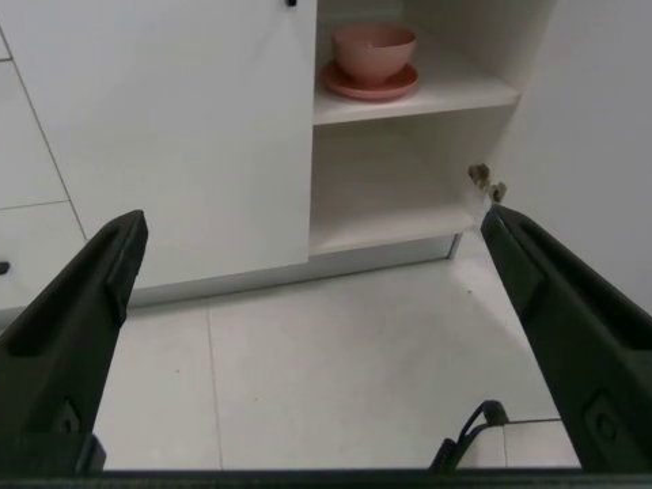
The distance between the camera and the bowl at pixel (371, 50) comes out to 73.1 cm.
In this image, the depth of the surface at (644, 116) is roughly 62.8 cm.
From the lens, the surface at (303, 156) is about 70.6 cm away.
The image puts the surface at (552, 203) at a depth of 78.4 cm.
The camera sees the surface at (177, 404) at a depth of 75.1 cm.
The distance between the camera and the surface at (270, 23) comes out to 57.3 cm.
